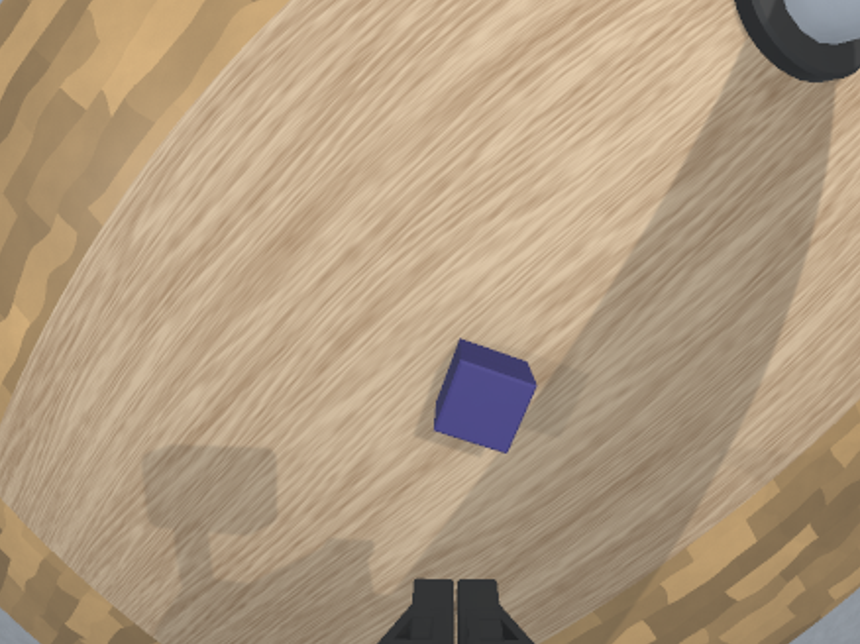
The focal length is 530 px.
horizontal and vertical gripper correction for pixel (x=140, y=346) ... Left 186 mm, then up 27 mm
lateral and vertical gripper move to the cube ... Right 14 mm, then up 11 mm
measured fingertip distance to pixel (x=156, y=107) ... 278 mm
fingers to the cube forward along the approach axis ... 118 mm
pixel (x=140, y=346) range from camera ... 278 mm
